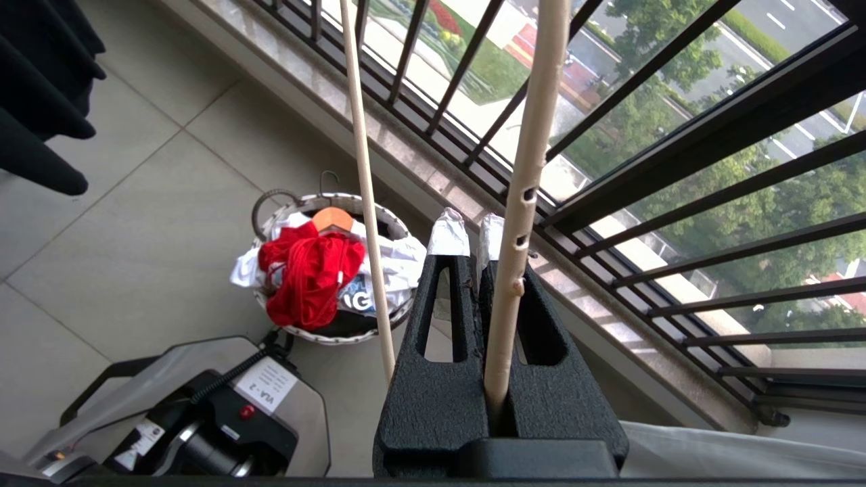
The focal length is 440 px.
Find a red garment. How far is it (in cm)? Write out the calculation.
Pixel: (316, 256)
Endpoints: (277, 324), (321, 234)
Size in pixels = sqrt((321 - 277)**2 + (324 - 234)**2) = 100 px
Actual size ~ 20.8 cm
Depth = focal length * actual size / size in pixels = 440 * 20.8 / 100 = 91.5 cm
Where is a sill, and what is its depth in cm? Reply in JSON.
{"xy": [272, 55], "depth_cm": 113.1}
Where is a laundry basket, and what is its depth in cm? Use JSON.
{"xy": [350, 330], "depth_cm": 97.6}
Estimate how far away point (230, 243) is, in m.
1.266
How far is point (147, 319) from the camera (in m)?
1.181
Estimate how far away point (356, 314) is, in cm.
97.8
